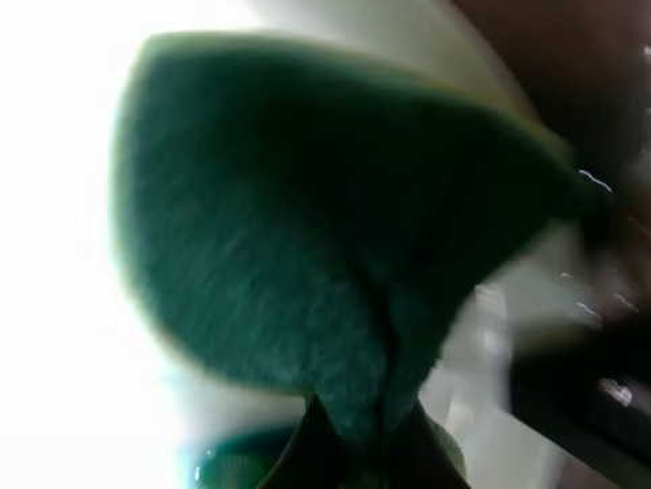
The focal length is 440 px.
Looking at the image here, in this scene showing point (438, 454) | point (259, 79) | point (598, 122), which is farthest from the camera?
point (598, 122)

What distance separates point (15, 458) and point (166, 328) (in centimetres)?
3.7

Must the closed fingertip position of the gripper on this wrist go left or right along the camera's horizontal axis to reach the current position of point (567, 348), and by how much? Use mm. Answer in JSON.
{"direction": "right", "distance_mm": 46}

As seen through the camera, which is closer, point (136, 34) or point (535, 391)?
point (136, 34)

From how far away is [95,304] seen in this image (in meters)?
0.09

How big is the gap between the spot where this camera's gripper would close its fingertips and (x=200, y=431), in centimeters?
3.8

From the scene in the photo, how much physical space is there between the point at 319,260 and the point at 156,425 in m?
0.05

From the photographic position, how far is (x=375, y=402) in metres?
0.07

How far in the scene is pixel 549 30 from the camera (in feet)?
0.31

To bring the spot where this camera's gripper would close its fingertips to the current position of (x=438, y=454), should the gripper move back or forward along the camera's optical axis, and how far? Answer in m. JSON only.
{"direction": "back", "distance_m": 0.030}

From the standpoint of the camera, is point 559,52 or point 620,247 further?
point 620,247

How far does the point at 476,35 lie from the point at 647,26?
48 millimetres

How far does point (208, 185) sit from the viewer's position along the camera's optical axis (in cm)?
8.7

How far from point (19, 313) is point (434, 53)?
94mm

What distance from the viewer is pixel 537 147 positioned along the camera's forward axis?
0.10 meters

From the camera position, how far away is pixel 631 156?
0.363 ft

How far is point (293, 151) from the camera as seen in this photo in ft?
0.29

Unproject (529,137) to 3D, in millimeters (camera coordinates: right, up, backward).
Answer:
(49, 26, -102)

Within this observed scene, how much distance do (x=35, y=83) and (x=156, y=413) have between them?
6.6 centimetres

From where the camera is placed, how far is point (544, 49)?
0.10 m

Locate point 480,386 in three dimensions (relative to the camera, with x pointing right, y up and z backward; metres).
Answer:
(0.043, -0.039, -0.118)

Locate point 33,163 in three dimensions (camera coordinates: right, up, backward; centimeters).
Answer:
(-5.0, 1.4, -8.0)

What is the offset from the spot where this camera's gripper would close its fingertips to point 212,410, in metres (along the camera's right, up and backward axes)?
(-0.034, -0.003, -0.006)

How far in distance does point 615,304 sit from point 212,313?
116mm

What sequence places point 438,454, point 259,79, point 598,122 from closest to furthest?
point 438,454
point 259,79
point 598,122

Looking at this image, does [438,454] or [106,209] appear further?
[106,209]

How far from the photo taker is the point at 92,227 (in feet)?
0.28
